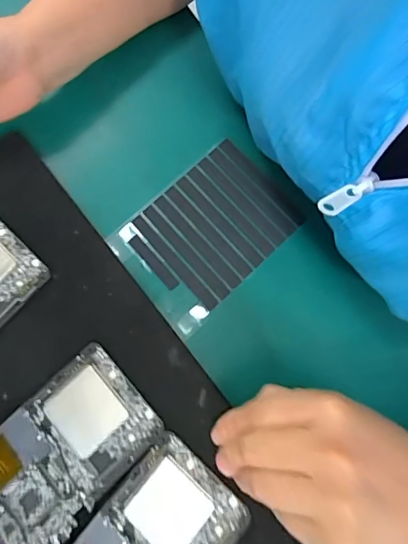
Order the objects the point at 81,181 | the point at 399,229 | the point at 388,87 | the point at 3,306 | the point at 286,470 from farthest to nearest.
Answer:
the point at 81,181
the point at 3,306
the point at 286,470
the point at 399,229
the point at 388,87

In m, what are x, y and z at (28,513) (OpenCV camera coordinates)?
(-0.110, 0.140, 0.285)

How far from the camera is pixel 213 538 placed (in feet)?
1.00

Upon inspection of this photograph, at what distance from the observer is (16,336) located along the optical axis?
296mm

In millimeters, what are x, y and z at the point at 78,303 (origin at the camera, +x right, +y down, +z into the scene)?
(-90, 18, 305)

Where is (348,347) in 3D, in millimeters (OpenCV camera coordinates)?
(102, 47, 362)

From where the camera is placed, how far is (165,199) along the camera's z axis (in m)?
0.34

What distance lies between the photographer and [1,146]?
309 millimetres

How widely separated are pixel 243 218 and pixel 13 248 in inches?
6.97

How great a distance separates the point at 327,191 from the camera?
244 mm

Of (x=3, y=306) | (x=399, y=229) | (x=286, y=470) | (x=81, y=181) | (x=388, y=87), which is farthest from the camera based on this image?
(x=81, y=181)

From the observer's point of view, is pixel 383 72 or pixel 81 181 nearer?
pixel 383 72

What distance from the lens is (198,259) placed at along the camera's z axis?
0.35m

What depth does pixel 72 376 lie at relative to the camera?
29.6cm

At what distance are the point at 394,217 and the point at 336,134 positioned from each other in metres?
0.05

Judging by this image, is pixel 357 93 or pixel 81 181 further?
pixel 81 181

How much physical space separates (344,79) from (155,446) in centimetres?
24.2

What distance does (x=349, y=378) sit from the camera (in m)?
0.36

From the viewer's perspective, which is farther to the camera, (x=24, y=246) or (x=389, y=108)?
(x=24, y=246)

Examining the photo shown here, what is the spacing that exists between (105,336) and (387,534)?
179 mm

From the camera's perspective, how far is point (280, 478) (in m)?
0.26

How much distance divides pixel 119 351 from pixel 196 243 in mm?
102
